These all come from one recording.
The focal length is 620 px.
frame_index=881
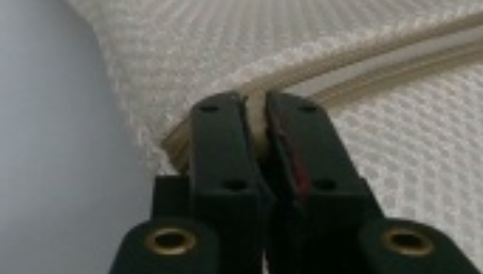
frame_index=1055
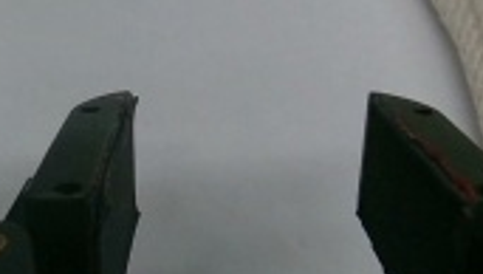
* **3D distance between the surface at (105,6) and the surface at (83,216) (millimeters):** 104
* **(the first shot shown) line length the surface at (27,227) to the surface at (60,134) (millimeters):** 34
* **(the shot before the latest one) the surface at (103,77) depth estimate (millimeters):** 210
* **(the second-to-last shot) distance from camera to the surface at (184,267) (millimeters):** 69
